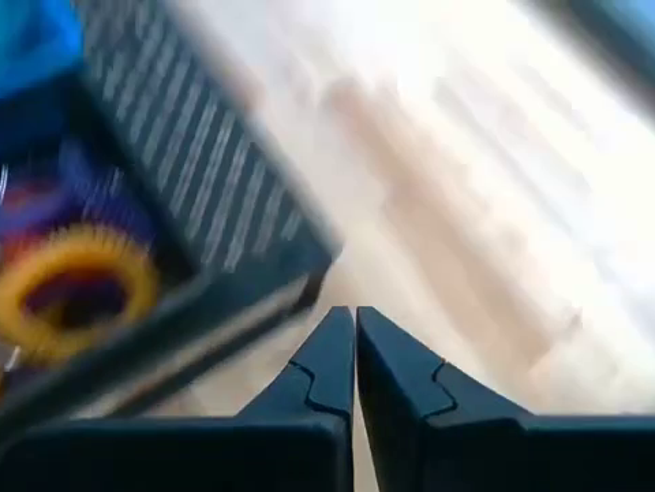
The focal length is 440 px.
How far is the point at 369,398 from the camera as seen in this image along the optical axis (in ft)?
0.29

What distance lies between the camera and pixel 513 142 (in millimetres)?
396

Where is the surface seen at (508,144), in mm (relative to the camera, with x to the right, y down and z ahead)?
(160, -90, 395)

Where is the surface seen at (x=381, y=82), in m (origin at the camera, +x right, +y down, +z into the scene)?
(0.050, -0.151, 0.410)

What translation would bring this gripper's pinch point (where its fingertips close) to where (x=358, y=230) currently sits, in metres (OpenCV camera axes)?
(0.016, -0.031, 0.246)

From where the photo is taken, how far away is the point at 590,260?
14.18 inches

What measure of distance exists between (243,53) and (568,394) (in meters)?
0.39

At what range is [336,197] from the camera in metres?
0.36

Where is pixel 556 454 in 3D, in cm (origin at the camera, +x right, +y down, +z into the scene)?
(1.9, 1.7, 3.6)

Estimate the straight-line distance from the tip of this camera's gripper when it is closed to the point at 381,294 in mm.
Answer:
233

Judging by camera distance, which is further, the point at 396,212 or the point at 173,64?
the point at 396,212

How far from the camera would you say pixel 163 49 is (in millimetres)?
236

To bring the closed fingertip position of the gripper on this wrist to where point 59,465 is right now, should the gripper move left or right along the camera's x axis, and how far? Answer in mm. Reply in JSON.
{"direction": "left", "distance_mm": 30}

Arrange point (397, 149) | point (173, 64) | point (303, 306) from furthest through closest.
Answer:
point (397, 149) → point (303, 306) → point (173, 64)

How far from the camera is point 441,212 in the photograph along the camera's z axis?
366 millimetres

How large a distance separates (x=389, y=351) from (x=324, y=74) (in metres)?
0.38

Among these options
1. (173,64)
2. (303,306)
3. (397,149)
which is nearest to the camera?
(173,64)

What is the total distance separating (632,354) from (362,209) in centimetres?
23.2

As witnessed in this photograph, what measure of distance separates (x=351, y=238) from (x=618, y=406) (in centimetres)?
22.9

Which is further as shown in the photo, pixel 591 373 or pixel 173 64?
pixel 591 373

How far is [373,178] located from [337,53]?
136mm

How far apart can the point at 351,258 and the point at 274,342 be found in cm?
8.6

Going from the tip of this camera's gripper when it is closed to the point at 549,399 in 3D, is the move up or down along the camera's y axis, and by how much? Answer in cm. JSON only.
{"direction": "down", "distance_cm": 9.2}

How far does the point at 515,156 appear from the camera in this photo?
39.1 centimetres

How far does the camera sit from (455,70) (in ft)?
1.38

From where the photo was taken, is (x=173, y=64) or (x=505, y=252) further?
(x=505, y=252)

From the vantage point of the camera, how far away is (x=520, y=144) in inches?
15.60
